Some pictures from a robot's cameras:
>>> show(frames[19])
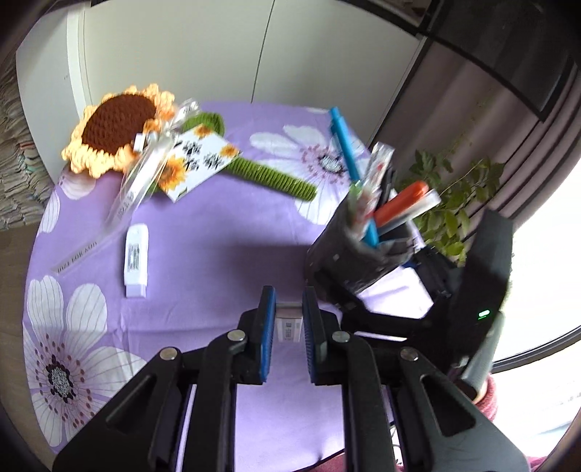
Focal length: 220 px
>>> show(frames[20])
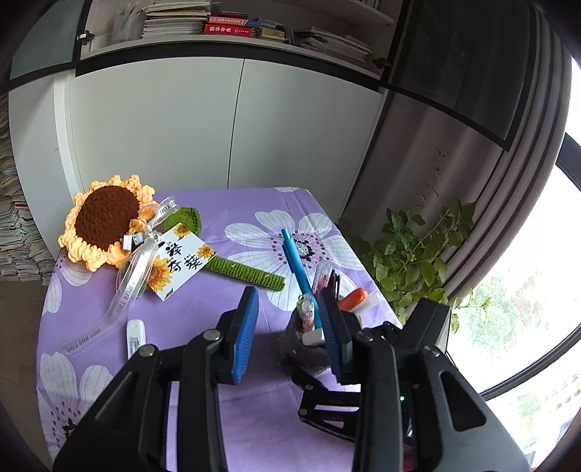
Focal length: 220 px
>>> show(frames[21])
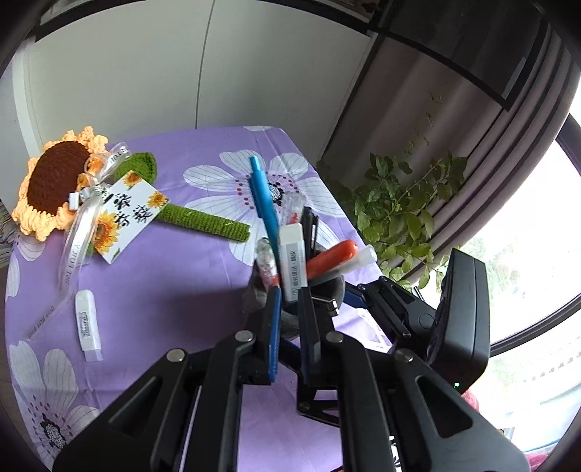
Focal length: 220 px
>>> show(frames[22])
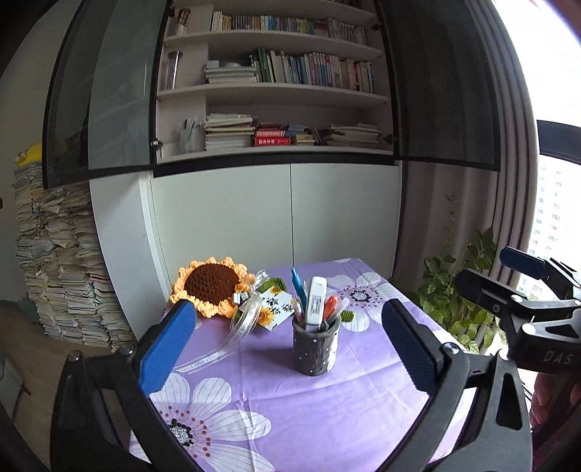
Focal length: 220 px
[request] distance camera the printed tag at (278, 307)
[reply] It's roughly 44.6cm from the lens.
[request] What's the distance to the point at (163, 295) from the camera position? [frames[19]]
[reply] It's roughly 18.4cm from the lens.
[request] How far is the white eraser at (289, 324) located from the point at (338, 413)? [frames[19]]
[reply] Somewhere around 13.6cm.
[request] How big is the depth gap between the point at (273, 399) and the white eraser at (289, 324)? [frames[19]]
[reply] Around 4.2cm deeper.
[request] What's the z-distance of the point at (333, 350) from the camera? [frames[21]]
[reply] 7.3cm.
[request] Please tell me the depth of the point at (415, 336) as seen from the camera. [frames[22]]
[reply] Somewhere near 7.5cm.
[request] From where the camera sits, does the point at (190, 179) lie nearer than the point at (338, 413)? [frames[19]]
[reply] no
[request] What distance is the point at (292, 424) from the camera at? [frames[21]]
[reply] It's 16.5cm away.
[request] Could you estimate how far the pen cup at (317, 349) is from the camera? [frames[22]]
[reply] It's roughly 28.5cm from the lens.
